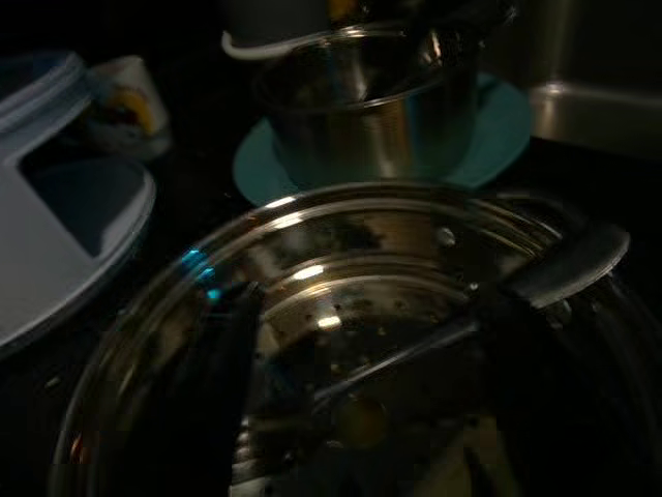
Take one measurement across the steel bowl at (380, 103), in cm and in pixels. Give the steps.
Physical span ≈ 13.6 cm
Endpoints: (266, 112), (476, 97)
Span in the image = √((476 − 266)² + (112 − 97)²) = 211 px
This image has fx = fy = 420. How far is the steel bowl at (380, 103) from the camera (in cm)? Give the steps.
Depth = focal length × physical span / span in the image = 420 × 13.6 / 211 = 27.1 cm
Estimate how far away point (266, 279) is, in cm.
21.0
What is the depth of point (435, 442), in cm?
14.7
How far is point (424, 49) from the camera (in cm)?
29.6
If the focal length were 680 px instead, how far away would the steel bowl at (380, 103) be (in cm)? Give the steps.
Depth = focal length × physical span / span in the image = 680 × 13.6 / 211 = 43.8 cm
